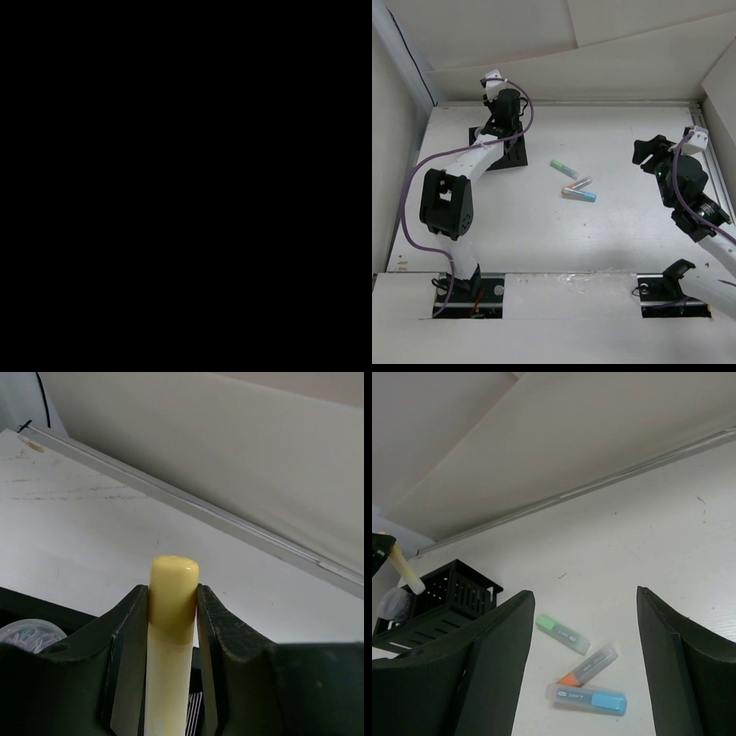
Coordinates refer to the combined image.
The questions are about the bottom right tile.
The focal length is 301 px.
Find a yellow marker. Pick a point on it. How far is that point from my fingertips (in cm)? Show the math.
Where the fingertips would meet: pixel (585, 595), depth ~ 14.9 cm
Yellow marker: pixel (406, 571), depth ~ 47.0 cm
Ahead = object depth - fingertip depth = 47.0 - 14.9 = 32.1 cm
Right of the fingertips ~ -29.4 cm
Down from the fingertips ~ 0.4 cm
Straight-line distance = sqrt(ahead**2 + right**2 + down**2) = sqrt(32.1**2 + (-29.4)**2 + 0.4**2) = 43.5 cm
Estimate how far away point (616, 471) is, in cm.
67.9
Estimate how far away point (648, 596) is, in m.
0.128
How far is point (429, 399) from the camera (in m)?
0.535
